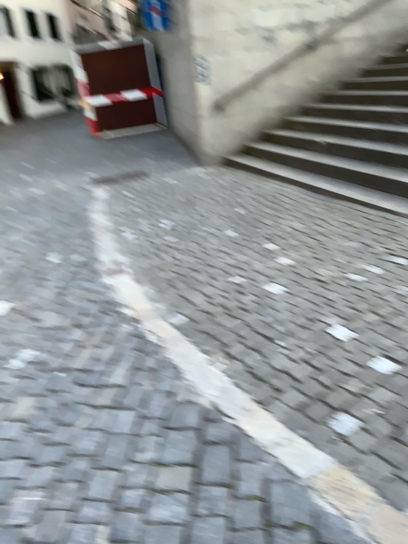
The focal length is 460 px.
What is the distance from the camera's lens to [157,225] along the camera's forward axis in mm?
4422

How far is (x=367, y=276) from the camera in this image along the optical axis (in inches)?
120

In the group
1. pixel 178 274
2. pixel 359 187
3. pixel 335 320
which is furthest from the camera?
pixel 359 187

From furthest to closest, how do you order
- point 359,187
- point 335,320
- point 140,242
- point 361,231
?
point 359,187 > point 140,242 > point 361,231 > point 335,320

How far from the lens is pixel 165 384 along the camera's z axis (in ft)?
7.32

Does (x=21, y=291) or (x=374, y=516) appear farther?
(x=21, y=291)

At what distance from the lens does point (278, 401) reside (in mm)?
1985

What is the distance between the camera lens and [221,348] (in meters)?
2.45

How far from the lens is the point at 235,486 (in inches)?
64.3

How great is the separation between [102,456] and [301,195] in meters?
3.63

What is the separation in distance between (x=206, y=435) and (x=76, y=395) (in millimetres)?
730

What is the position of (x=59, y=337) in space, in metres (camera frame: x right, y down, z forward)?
(-0.89, 0.45, 2.83)

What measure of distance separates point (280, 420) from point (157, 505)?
0.59 metres

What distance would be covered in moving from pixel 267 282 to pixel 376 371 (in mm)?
1086

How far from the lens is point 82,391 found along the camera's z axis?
226 cm

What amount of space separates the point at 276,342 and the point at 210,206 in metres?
2.50

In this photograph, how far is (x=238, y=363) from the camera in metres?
2.32

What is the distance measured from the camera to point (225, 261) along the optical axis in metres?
3.54

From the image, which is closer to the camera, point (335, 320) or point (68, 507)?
point (68, 507)

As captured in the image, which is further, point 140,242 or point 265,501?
point 140,242

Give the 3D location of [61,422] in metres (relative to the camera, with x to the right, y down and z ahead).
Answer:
(-0.64, 0.71, 2.06)

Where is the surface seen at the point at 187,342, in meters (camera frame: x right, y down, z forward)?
(-0.09, 0.43, 2.56)

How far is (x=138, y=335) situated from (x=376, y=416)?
1.40 m
